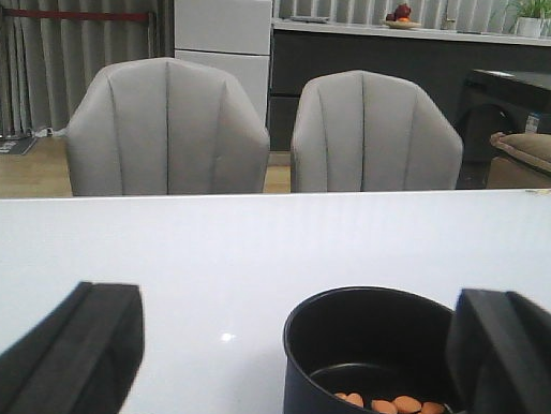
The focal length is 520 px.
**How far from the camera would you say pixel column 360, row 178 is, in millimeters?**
The depth is 1490 mm.

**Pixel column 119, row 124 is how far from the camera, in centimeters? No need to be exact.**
Roughly 130 cm.

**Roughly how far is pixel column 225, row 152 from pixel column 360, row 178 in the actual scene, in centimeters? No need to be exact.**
roughly 40 cm

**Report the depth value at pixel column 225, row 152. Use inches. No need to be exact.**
That's 53 in.

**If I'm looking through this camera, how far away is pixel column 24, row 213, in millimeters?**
It's 822 mm away.

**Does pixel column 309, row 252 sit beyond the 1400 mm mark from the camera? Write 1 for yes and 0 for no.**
0

